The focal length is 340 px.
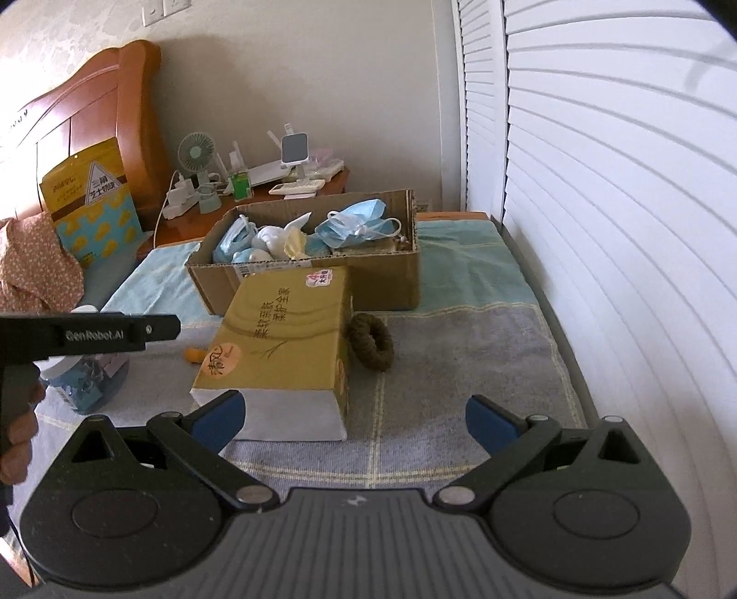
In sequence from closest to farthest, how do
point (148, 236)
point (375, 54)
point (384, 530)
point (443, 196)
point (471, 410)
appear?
point (384, 530) < point (471, 410) < point (375, 54) < point (148, 236) < point (443, 196)

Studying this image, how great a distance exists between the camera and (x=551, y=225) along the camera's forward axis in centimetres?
29.3

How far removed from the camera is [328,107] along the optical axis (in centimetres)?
82.8

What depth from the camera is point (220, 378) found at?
201 mm

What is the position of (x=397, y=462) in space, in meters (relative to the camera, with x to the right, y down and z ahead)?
(0.027, 0.094, 0.207)

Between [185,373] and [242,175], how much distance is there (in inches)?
25.12

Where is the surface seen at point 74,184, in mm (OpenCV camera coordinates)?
(-726, -340, 612)

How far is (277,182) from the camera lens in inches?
33.81

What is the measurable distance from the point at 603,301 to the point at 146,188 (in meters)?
1.02

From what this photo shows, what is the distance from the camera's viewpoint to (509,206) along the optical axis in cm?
41.7

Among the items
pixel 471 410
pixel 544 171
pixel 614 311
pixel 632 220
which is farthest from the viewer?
pixel 544 171

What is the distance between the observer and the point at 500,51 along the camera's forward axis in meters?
0.31

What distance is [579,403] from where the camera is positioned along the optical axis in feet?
0.70

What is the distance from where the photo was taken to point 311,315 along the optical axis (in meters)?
0.24

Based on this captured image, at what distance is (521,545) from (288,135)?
2.768 ft

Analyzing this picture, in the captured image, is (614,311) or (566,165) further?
(566,165)

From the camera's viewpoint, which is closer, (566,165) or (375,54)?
(566,165)

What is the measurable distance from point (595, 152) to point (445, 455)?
24.3 centimetres

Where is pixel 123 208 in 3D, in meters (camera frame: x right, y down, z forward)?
(-0.640, -0.300, 0.753)

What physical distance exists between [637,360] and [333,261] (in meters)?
0.24

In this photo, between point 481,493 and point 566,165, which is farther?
point 566,165

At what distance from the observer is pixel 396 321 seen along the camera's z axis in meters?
0.31

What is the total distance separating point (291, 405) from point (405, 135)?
89.0cm
